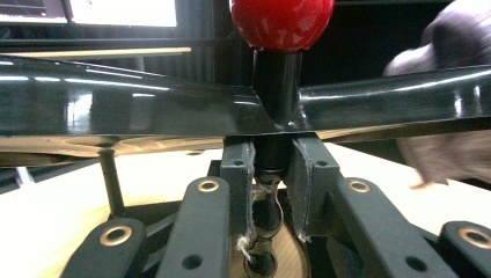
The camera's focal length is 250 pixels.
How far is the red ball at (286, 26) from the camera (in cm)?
8.4
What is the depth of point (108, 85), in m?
0.073
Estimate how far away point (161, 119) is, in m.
0.078
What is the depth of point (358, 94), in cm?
9.1
